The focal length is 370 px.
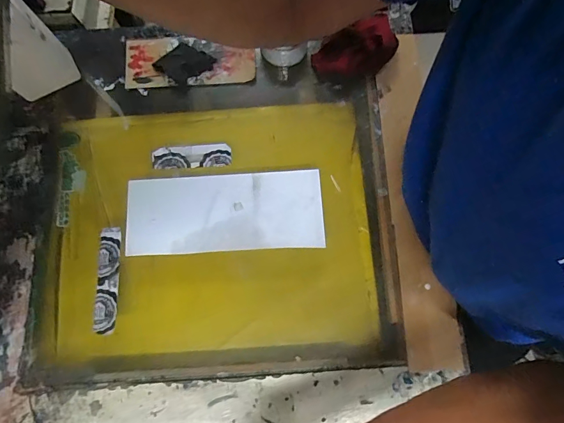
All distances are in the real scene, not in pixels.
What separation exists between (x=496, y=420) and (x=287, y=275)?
32.5 centimetres

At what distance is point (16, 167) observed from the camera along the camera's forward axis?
0.574 m

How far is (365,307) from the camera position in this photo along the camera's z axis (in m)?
0.571

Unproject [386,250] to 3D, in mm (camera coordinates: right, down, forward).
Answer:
(156, 58, 556)

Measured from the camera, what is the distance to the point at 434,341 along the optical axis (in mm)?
525

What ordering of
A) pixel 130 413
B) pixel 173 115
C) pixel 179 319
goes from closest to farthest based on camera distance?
pixel 130 413
pixel 179 319
pixel 173 115

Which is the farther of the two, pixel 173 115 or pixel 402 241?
pixel 173 115

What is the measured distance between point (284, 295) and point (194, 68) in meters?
0.396

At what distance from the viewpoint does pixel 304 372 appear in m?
0.521

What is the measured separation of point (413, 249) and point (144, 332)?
0.421 m

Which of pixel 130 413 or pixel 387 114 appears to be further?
pixel 387 114

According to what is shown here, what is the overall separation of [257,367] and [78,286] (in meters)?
0.305

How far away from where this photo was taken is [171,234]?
1.812ft

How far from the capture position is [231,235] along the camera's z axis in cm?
55.5

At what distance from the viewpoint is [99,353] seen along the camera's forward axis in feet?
1.836

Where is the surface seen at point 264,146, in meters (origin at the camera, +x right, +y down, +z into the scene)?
(-0.029, -0.108, 0.609)

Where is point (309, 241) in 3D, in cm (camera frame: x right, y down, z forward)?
(4.1, 4.5, 55.2)

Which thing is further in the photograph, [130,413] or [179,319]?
[179,319]

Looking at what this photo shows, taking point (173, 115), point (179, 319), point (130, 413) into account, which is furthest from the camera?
point (173, 115)

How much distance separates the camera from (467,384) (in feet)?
1.250

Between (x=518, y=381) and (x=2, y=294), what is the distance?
651 millimetres

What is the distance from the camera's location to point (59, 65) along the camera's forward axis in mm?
563

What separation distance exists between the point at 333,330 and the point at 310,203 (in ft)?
0.631
